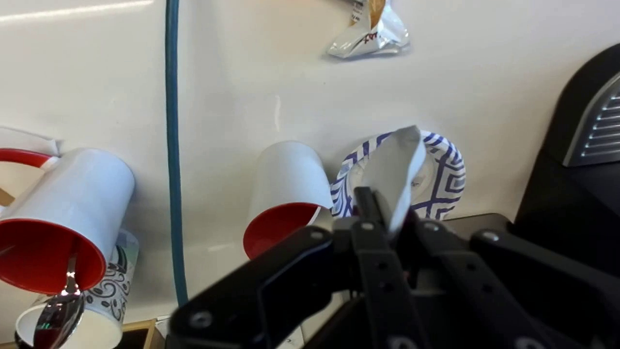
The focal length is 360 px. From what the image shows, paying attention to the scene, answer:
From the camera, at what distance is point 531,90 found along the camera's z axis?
366 mm

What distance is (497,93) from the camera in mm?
363

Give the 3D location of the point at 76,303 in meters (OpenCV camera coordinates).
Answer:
(-0.195, 0.105, 0.294)

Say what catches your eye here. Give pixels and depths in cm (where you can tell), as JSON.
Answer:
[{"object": "shard", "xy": [392, 166], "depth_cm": 15.9}, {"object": "cable", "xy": [173, 145]}]

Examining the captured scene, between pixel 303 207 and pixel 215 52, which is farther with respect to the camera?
pixel 303 207

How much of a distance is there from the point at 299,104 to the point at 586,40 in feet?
0.924

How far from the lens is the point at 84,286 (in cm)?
30.5

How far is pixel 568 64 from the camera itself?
353 millimetres

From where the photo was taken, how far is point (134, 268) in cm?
45.6

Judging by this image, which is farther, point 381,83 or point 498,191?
point 498,191

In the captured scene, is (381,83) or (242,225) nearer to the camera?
(381,83)

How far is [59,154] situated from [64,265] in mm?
110

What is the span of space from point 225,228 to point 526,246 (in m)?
0.367

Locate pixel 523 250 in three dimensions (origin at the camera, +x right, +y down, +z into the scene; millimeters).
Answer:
(66, 23, 112)

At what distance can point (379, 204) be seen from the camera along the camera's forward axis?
0.154 metres

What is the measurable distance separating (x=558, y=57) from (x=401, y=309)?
0.377 m

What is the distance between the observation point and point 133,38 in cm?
29.6

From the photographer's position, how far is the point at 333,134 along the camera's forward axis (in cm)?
37.1
